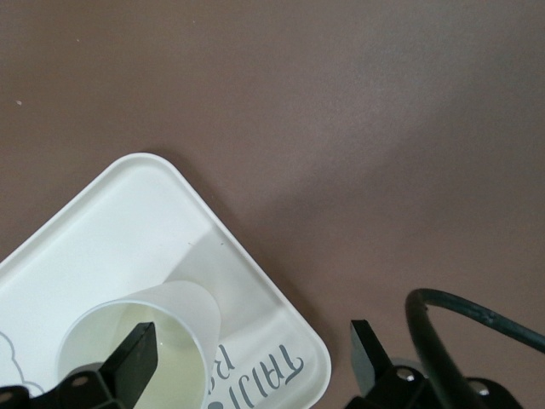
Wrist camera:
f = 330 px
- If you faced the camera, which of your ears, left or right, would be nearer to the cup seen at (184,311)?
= right
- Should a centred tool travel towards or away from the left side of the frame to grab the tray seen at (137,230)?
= towards
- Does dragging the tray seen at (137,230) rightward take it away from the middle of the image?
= no
